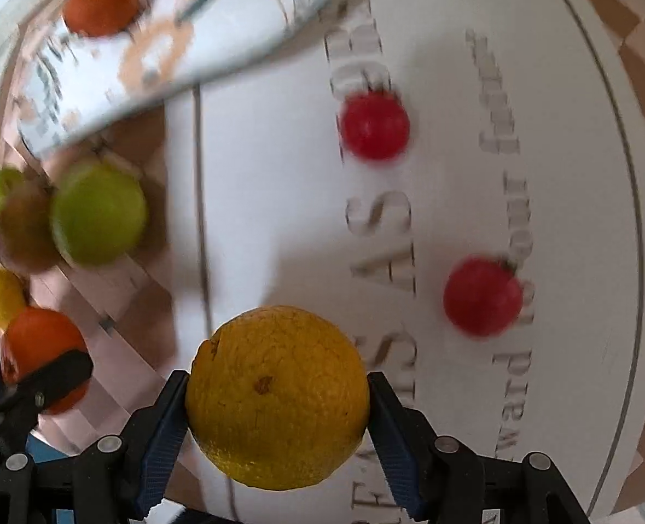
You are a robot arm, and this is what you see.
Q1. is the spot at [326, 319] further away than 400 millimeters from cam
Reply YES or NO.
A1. NO

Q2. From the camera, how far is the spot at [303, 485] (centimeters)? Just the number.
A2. 9.0

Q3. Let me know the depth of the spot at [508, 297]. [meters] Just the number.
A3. 0.118

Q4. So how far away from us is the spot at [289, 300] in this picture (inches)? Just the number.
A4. 6.4

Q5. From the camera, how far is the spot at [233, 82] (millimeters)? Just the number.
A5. 167

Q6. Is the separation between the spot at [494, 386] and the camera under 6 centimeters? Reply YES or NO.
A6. NO

